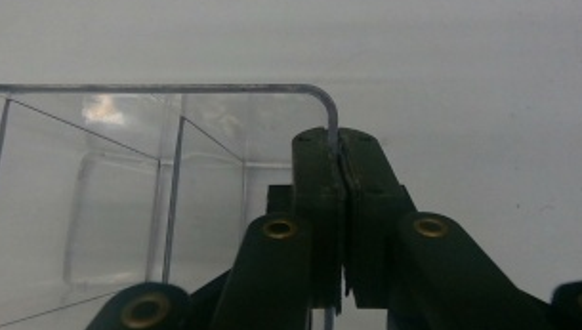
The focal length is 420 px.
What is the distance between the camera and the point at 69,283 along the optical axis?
0.656 ft

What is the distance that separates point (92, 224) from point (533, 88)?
221 millimetres

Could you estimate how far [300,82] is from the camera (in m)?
0.206

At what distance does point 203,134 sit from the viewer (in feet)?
0.665

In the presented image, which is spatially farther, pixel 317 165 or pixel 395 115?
pixel 395 115

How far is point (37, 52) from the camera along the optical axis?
22.9 cm

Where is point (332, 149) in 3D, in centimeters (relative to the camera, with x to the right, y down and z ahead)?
(1.1, -0.4, 11.0)

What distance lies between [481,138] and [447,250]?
0.455 feet

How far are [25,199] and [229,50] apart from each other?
5.04 inches

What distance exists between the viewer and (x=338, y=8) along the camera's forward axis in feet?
0.699

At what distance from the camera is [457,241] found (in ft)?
0.230

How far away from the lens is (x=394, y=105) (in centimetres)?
19.8

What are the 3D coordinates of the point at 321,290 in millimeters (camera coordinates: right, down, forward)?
(6, 25, 83)

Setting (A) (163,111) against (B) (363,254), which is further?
(A) (163,111)

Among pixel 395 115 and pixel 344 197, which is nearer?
pixel 344 197

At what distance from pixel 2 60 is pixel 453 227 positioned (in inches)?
10.12

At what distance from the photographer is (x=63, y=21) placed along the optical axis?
0.232 metres
